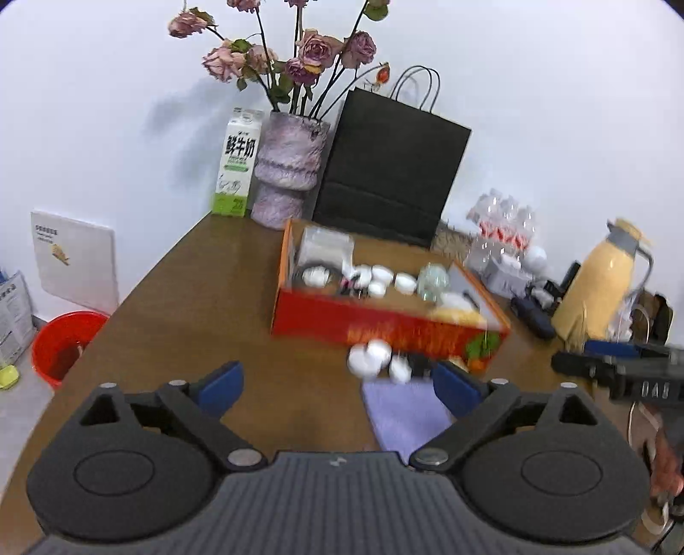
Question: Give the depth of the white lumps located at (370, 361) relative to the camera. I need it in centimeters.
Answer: Its depth is about 35.5 centimeters.

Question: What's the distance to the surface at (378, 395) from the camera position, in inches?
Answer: I'd say 12.7 inches.

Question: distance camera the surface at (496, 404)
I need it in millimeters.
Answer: 79 millimeters.

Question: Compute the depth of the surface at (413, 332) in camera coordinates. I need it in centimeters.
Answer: Close to 37.3 centimeters.

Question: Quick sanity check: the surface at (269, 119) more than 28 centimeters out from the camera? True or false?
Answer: True.

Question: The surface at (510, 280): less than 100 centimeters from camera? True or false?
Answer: True.

